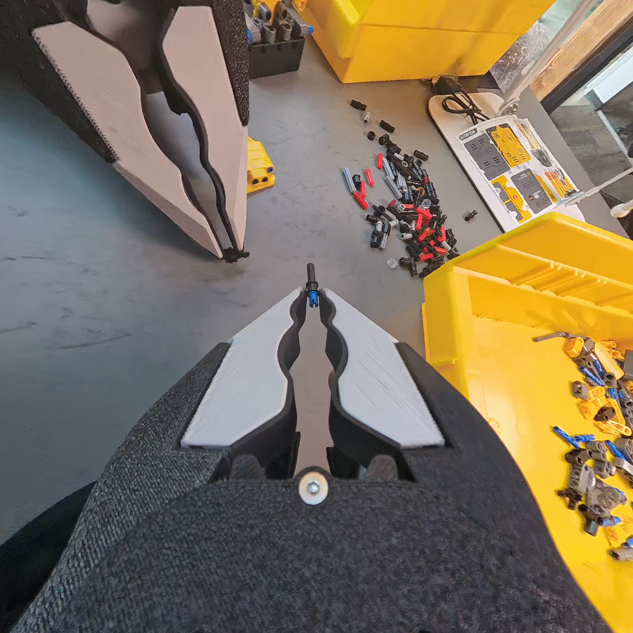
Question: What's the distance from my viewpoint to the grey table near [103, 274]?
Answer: 5.9 inches

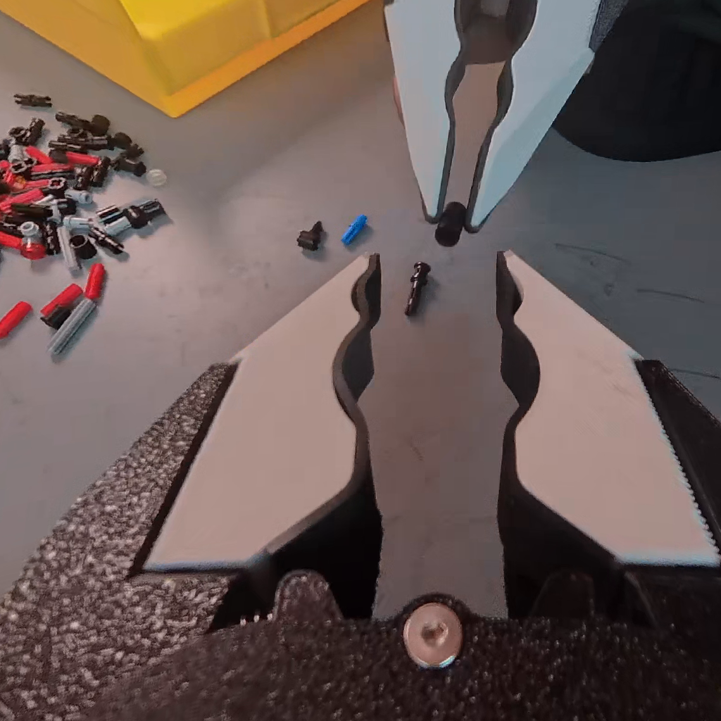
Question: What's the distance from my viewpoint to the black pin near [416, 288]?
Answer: 8.2 inches

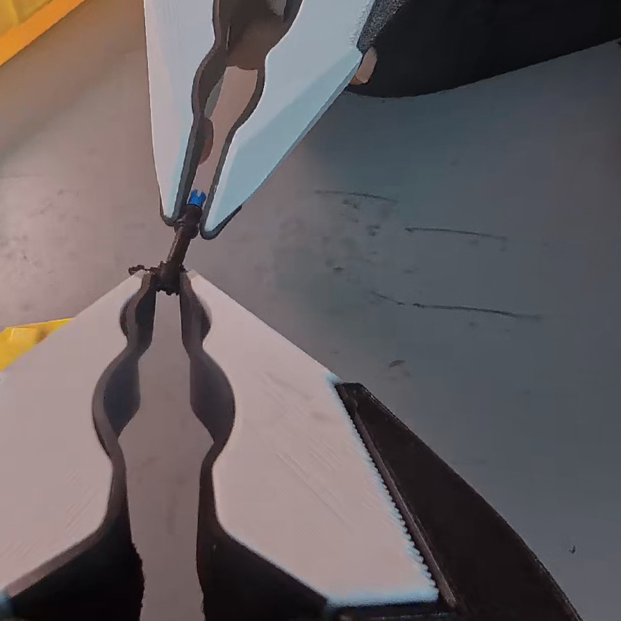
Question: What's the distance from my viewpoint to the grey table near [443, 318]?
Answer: 8.8 inches

